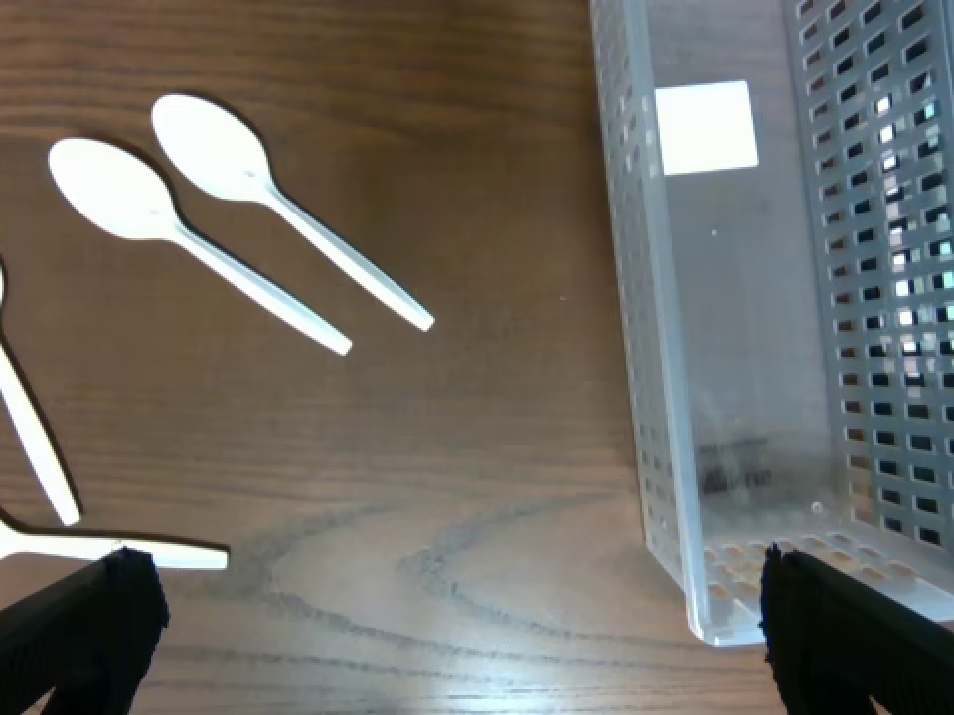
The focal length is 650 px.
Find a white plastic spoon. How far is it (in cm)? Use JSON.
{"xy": [112, 185], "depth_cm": 31.5}
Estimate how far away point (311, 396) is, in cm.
32.1
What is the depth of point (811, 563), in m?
0.085
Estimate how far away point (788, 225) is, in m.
0.332
